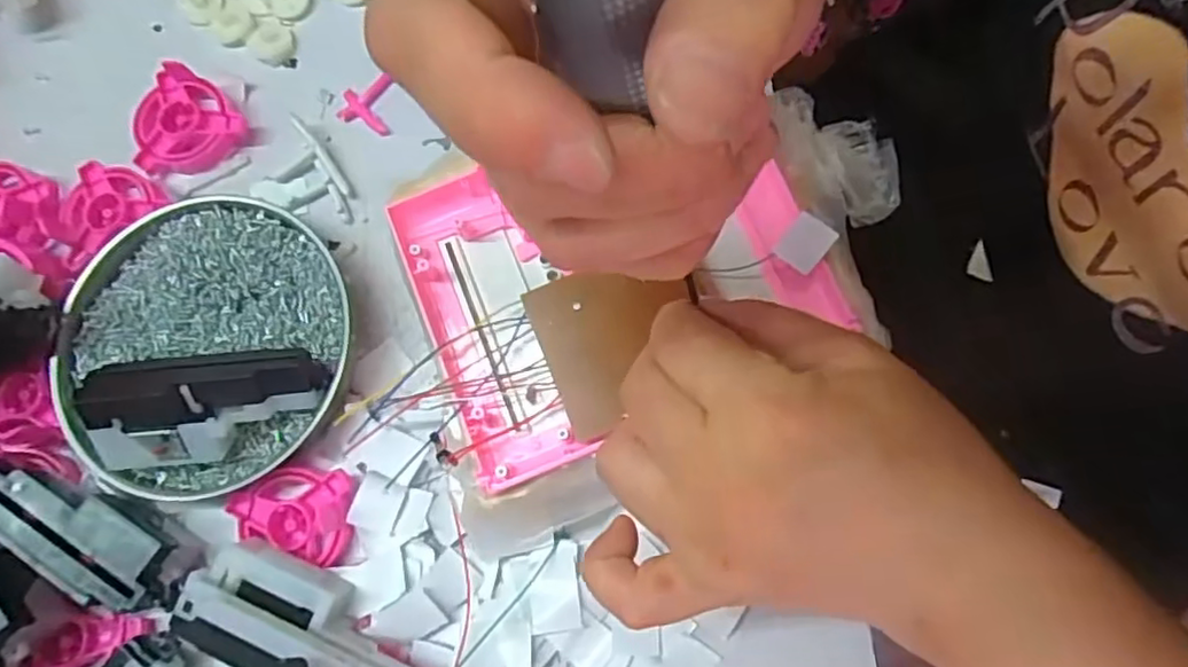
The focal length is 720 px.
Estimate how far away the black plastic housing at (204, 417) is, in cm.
31.3
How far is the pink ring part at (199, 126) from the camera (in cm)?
36.6
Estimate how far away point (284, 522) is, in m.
0.311
